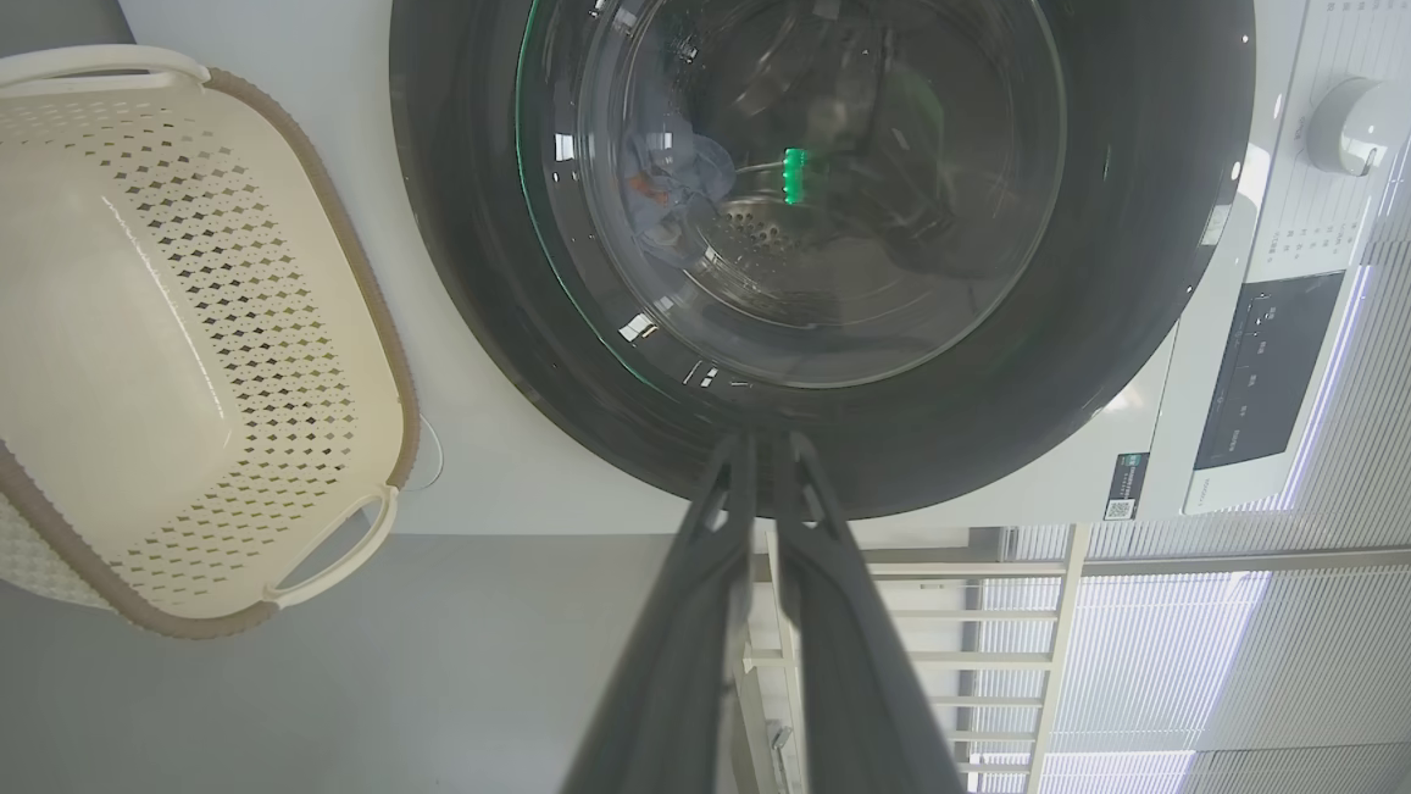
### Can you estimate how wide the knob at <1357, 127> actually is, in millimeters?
Approximately 59 millimeters.

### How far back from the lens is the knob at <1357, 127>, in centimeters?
Looks like 36.3 centimeters.

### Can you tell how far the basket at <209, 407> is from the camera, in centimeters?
The depth is 44.4 centimeters.

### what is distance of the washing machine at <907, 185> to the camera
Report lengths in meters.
Roughly 0.411 meters.

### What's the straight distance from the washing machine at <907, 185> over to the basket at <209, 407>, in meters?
About 0.550 meters, straight-line.

